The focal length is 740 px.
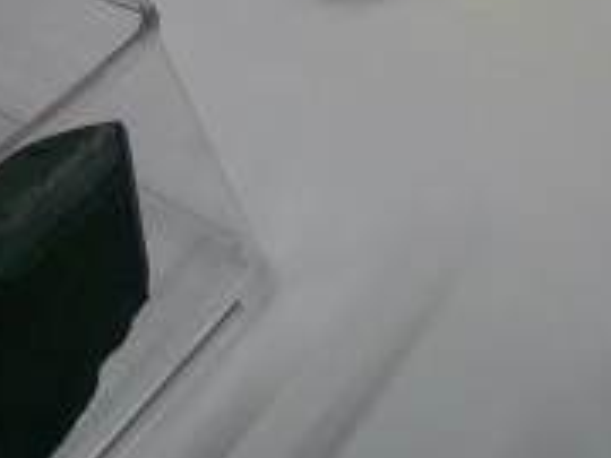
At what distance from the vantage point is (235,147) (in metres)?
0.22

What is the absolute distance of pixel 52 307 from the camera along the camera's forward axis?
8.0 centimetres

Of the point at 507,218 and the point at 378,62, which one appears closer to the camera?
the point at 507,218

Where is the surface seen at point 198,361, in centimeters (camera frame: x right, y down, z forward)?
(-2.4, 3.0, 17.8)

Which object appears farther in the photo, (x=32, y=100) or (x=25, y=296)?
(x=32, y=100)

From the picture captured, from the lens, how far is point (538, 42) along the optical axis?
0.22m

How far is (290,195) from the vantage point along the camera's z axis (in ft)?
0.67

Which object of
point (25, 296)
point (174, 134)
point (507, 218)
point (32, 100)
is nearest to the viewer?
point (25, 296)

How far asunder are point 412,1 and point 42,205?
19.4 centimetres

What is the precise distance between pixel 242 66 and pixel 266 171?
0.05m

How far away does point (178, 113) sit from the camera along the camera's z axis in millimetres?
141

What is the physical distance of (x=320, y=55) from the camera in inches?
9.42

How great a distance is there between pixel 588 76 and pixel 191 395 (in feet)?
0.45

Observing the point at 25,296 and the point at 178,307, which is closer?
the point at 25,296

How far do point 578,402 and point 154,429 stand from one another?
0.09 meters

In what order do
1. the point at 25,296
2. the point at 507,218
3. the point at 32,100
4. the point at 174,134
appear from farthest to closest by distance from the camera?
1. the point at 32,100
2. the point at 507,218
3. the point at 174,134
4. the point at 25,296

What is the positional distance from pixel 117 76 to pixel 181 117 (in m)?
0.02

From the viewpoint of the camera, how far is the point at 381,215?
0.19m

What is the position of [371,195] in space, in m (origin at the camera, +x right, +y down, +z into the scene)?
(0.018, -0.009, 0.196)

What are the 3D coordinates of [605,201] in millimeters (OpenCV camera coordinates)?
(75, -7, 175)

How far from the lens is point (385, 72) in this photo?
22.7 cm

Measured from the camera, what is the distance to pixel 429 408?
15.5 cm

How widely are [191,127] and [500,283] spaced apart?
7.9 centimetres
